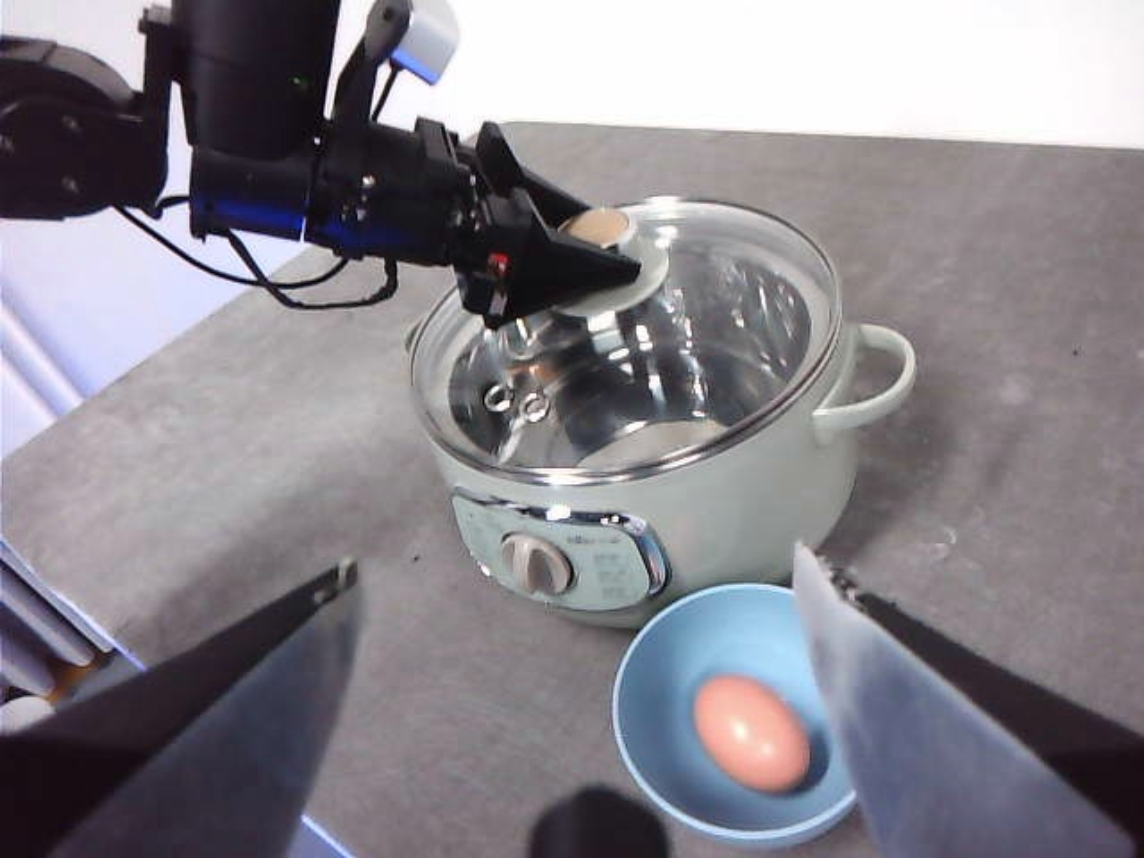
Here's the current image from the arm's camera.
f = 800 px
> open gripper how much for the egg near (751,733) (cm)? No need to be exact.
4 centimeters
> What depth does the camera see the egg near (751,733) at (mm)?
356 millimeters
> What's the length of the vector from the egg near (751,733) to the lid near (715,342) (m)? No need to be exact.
0.25 meters
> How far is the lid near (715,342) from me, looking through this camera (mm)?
517 millimeters
